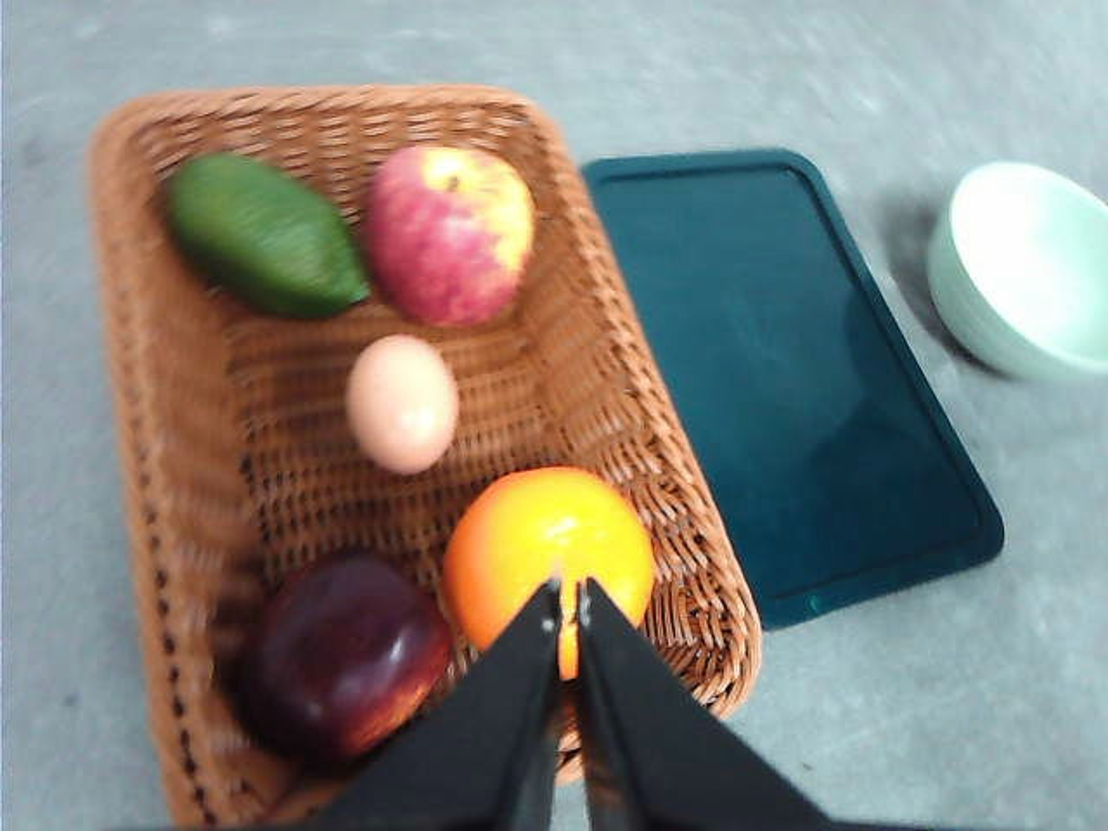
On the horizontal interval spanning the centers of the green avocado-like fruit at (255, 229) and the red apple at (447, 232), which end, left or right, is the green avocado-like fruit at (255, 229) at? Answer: Left.
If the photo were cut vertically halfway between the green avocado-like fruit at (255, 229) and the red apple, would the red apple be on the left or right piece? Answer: Right.
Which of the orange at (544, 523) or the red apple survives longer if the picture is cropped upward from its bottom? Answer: The red apple.
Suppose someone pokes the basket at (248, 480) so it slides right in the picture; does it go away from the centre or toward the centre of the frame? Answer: Toward the centre.
